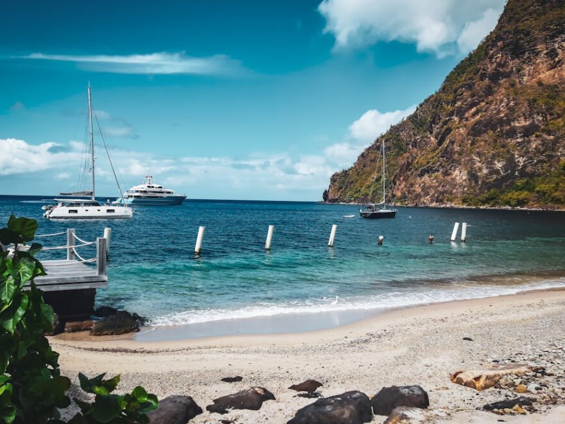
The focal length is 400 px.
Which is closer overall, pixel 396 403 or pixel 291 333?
pixel 396 403

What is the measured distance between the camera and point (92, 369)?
9.85 m

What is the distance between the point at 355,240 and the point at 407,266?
18.4m

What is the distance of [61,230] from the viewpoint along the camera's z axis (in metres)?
55.8

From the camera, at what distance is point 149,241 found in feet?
137

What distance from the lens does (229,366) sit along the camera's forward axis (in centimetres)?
1029

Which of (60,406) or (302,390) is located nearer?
(60,406)

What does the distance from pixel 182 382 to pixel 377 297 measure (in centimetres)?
1251

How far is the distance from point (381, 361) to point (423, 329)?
3915 mm

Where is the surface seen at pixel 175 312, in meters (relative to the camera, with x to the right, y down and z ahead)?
(-4.34, 4.07, 16.14)

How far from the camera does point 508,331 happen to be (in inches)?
520

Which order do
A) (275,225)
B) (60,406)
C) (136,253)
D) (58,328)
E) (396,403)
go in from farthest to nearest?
(275,225), (136,253), (58,328), (396,403), (60,406)

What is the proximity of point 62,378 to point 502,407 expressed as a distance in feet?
24.7

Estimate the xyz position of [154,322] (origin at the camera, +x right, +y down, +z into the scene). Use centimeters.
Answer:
(-473, 411, 1478)

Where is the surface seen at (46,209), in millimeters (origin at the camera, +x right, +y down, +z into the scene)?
(-44821, -493, 75508)

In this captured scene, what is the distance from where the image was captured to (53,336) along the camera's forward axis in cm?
1283

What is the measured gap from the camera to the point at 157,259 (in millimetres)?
30262

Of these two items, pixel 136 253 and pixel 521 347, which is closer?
pixel 521 347

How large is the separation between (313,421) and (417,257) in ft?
95.2

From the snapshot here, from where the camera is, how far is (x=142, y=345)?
40.1 ft

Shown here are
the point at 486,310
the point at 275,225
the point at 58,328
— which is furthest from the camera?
the point at 275,225

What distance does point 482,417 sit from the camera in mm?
6892

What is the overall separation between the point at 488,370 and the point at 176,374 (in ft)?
23.4
